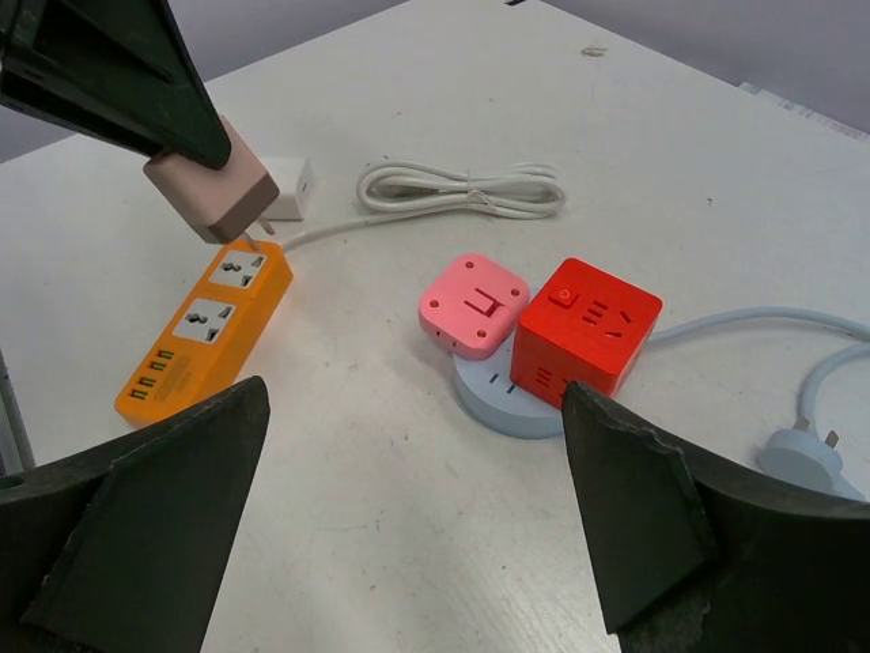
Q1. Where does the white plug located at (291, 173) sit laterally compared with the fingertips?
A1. left 4.7 inches

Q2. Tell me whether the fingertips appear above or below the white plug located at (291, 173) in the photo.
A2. below

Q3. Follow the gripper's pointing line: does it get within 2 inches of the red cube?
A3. no

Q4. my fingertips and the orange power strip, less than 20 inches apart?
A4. yes

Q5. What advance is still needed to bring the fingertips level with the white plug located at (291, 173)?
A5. 12.4 inches

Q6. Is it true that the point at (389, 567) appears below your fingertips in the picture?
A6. yes

